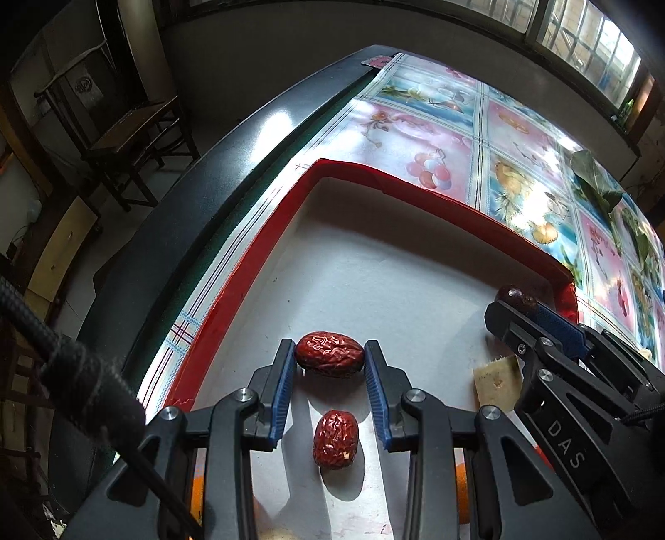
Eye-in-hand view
the spot at (498, 167) distance from viewpoint = 8.0 inches.
more distant: the spot at (121, 375) or the spot at (400, 92) = The spot at (400, 92).
the spot at (362, 222) depth value = 6.2 inches.
depth at the spot at (464, 284) = 5.7 inches.
which farther the spot at (344, 149) or the spot at (181, 347) = The spot at (344, 149).
